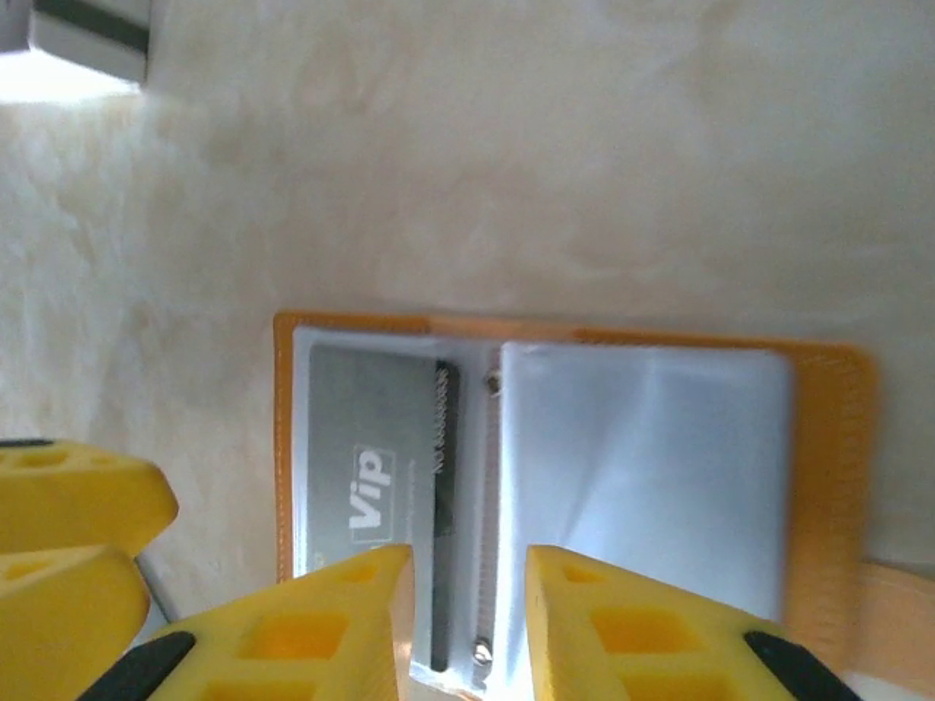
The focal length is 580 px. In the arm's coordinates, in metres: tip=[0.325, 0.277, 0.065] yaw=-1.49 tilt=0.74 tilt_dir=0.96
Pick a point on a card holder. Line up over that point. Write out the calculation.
Card holder: at (829, 397)
Spot straight below the gripper: (580, 512)
Offset right in the image ~ 0.047 m
Offset up in the image ~ 0.026 m
Image right, in the arm's axes = (cos(yaw), sin(yaw)) = (cos(-1.49), sin(-1.49)) = (0.081, -0.997)
Image up, in the arm's axes = (-sin(yaw), cos(yaw)) = (0.997, 0.081)
Move = offset right * image right + offset up * image up = 0.047 * (0.081, -0.997) + 0.026 * (0.997, 0.081) = (0.030, -0.045) m
Target = tip + move = (0.325, 0.277) + (0.030, -0.045) = (0.355, 0.232) m
Distance to move = sqrt(0.030**2 + (-0.045)**2) = 0.054 m
Lined up already (within 0.02 m)? 0.054 >= 0.02, so no
